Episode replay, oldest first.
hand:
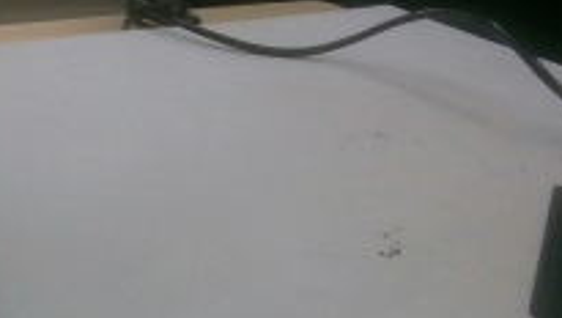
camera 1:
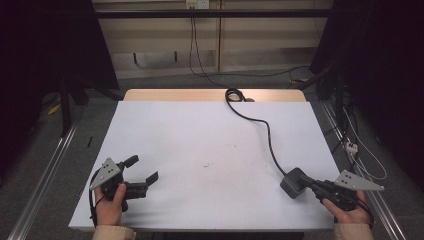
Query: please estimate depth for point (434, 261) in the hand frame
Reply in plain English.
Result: The depth is 282 millimetres.
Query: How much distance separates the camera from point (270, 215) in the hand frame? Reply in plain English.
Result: I'd say 286 millimetres.
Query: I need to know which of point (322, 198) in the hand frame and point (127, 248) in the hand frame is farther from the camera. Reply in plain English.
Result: The more distant is point (322, 198) in the hand frame.
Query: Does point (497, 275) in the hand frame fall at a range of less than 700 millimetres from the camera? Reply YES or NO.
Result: YES.
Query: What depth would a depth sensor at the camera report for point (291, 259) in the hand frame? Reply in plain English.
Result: That's 259 millimetres.
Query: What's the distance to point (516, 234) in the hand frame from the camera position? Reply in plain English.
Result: About 319 millimetres.
